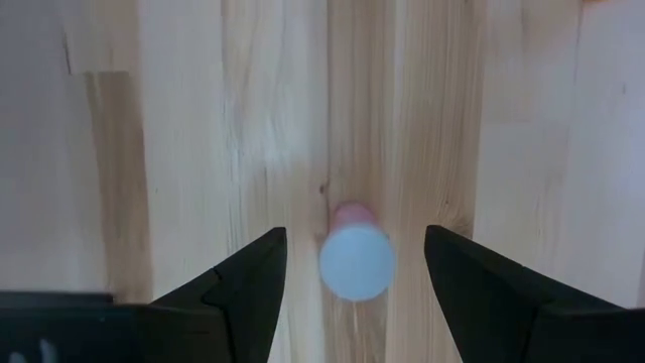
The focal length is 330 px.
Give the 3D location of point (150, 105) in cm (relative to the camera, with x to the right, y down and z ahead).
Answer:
(-9.2, -4.2, 17.1)

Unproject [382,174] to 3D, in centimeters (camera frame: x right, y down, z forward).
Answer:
(2.9, -0.5, 16.9)

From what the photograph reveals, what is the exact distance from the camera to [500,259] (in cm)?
7.9

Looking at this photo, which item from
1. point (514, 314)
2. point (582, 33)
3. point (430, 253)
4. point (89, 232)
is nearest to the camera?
point (514, 314)

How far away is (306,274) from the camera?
17.7 centimetres

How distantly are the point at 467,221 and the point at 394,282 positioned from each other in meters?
0.050

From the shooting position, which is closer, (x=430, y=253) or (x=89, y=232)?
(x=430, y=253)

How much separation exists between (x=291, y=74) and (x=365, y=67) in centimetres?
3.7

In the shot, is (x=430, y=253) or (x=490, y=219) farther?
(x=490, y=219)

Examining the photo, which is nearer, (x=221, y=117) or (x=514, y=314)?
(x=514, y=314)

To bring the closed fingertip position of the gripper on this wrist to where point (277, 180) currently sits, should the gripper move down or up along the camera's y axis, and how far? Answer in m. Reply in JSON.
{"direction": "up", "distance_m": 0.021}

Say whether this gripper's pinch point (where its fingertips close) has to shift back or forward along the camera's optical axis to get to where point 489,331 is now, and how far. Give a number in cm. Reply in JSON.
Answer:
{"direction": "back", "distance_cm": 3.8}

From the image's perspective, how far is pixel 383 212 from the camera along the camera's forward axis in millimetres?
171

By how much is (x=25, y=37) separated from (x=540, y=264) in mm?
296

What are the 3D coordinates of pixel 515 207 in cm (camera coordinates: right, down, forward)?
(9.8, 1.2, 16.7)

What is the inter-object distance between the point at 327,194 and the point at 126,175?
0.359ft

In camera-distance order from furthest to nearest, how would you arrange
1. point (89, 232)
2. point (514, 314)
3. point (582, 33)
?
point (89, 232) > point (582, 33) > point (514, 314)

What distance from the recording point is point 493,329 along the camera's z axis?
70 mm

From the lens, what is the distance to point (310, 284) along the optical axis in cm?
17.8

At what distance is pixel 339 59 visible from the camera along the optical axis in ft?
0.535

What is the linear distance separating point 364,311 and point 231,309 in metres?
0.132

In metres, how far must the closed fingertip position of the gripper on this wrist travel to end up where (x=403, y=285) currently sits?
0.081

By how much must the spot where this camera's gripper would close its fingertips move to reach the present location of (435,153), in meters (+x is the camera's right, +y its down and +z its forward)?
(0.046, -0.035, 0.057)

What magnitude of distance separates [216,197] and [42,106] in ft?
0.347

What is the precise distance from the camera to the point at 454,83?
0.162 metres

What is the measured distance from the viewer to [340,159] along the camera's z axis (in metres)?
0.169

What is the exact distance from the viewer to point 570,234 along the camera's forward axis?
0.549 ft
